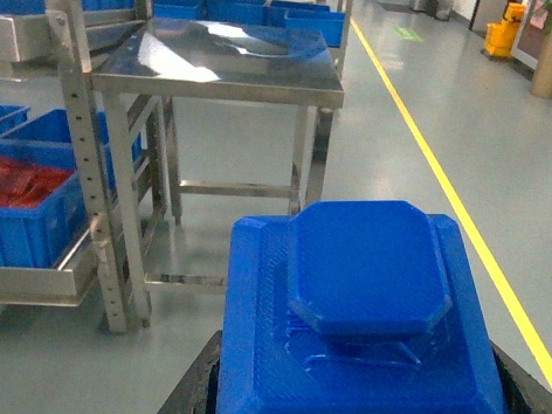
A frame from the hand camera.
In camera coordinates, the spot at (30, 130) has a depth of 66.4 in.
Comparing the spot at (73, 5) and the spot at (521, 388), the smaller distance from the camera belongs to the spot at (521, 388).
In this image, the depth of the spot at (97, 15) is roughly 47.9 in.
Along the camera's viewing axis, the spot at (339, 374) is 2.6 in out.
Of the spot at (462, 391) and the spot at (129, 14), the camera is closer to the spot at (462, 391).
